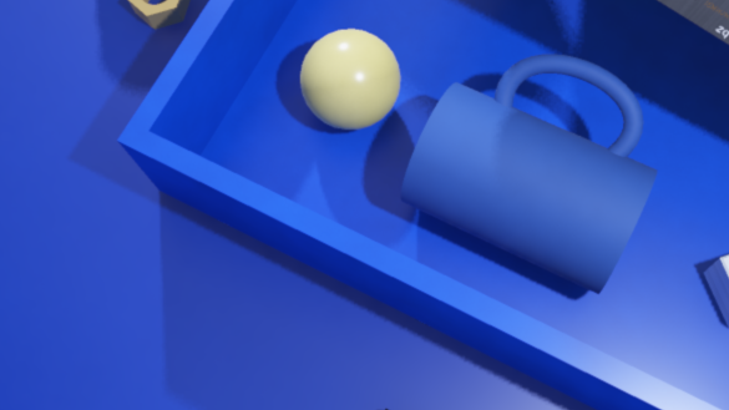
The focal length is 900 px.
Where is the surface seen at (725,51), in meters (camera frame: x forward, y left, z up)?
(0.529, -0.216, 0.091)

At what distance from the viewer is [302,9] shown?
55.9cm

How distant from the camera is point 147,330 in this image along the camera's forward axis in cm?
50.3

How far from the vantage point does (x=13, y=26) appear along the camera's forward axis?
573mm

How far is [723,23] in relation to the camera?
15.29 inches

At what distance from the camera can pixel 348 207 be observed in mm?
514

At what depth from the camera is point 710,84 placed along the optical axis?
523 mm

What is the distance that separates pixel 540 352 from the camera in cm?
41.4

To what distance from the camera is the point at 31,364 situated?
19.73 inches

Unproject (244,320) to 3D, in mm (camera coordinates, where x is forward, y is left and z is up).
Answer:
(500, 66, -64)

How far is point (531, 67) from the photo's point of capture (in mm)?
458

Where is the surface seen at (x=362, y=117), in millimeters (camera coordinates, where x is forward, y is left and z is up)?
(494, 1, 48)
